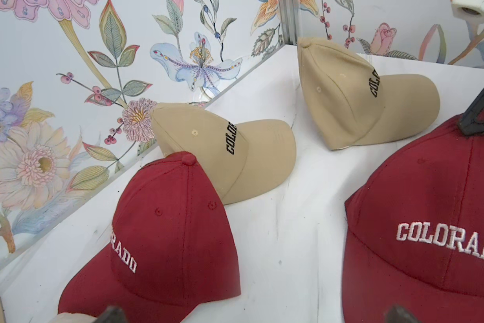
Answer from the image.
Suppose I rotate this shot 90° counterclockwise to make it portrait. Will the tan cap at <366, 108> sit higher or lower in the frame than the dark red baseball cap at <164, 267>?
Higher.

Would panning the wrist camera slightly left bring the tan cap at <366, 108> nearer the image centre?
No.

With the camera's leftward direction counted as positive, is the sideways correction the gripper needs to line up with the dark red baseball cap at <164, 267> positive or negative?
Positive.

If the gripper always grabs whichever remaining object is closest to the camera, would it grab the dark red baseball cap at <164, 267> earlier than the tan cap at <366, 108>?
Yes.

